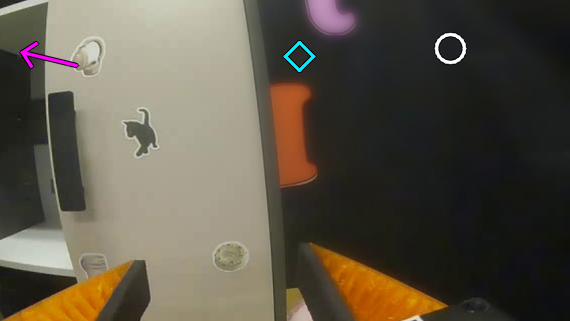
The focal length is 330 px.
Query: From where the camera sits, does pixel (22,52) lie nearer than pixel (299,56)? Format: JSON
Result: {"value": true}
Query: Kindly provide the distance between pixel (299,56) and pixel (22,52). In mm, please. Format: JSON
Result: {"value_mm": 752}
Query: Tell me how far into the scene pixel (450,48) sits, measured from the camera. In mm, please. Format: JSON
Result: {"value_mm": 948}
